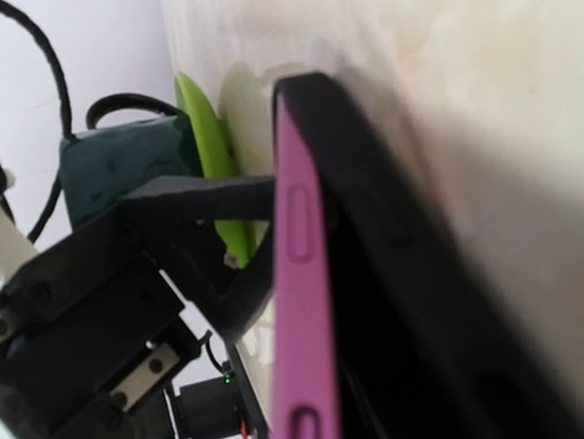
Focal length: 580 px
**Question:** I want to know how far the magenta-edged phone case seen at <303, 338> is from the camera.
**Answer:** ~7 cm

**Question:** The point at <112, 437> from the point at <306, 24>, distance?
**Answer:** ~13 cm

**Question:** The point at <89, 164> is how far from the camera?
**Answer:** ~29 cm

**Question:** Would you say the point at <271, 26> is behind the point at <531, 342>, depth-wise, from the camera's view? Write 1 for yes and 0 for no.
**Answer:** 1

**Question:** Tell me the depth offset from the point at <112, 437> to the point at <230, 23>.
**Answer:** ~6 cm

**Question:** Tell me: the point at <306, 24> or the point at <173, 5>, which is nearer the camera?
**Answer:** the point at <306, 24>

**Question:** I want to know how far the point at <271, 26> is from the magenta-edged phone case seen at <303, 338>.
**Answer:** ~12 cm

